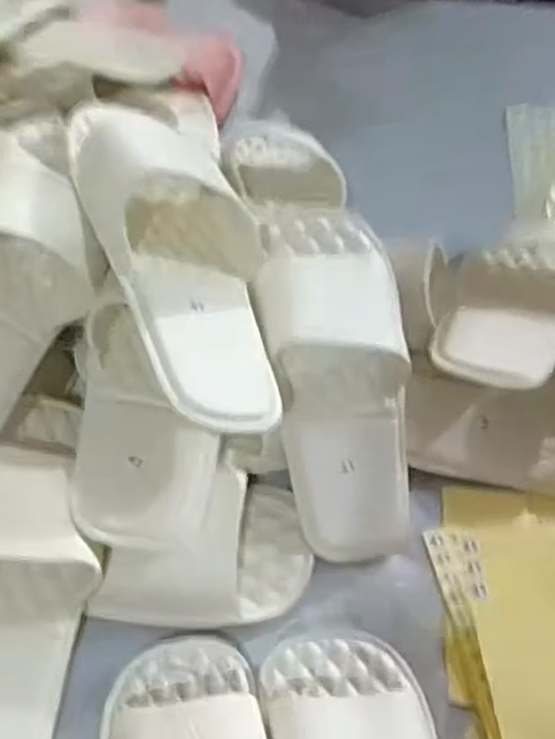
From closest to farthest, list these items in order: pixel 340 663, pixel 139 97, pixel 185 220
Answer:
pixel 340 663 → pixel 185 220 → pixel 139 97

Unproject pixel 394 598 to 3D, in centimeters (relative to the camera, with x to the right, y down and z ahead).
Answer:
(7.8, 15.3, 51.7)

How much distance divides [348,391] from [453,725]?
0.22 meters

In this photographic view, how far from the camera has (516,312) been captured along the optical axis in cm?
62.4

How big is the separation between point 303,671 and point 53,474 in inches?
7.93

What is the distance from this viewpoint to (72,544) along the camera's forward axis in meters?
0.45

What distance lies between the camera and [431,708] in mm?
470

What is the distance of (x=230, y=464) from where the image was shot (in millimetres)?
527

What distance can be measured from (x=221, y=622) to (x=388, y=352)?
209 millimetres

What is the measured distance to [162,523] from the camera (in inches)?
18.05

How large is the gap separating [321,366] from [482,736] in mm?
254

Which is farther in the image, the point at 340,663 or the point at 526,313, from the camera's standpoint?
the point at 526,313

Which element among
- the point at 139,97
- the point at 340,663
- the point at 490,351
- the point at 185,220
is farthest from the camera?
the point at 139,97

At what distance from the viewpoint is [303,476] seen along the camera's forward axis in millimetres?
526

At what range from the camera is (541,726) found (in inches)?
19.05

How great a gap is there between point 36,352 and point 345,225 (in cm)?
22.9

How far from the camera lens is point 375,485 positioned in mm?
541

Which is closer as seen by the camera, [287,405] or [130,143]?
[130,143]

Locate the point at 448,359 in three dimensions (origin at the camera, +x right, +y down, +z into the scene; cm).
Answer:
(11.4, -0.2, 57.4)

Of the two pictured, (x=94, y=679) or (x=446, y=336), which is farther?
(x=446, y=336)

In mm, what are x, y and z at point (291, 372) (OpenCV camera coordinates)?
(8, 5, 540)

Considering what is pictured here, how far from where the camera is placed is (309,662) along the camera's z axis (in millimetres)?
469

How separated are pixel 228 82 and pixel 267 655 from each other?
56.5cm
